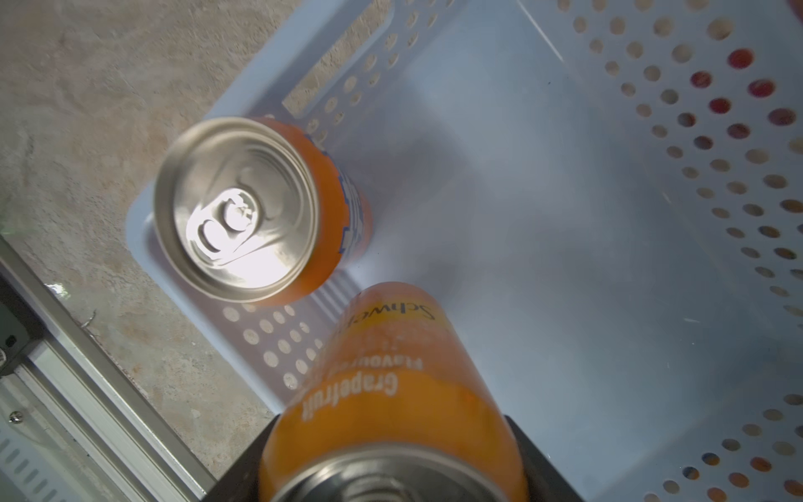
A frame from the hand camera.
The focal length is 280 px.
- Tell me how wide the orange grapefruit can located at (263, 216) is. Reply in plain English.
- The physical width of the orange grapefruit can located at (263, 216) comes out to 62 mm.
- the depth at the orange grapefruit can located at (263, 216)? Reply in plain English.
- The orange grapefruit can located at (263, 216) has a depth from the camera of 91 mm.
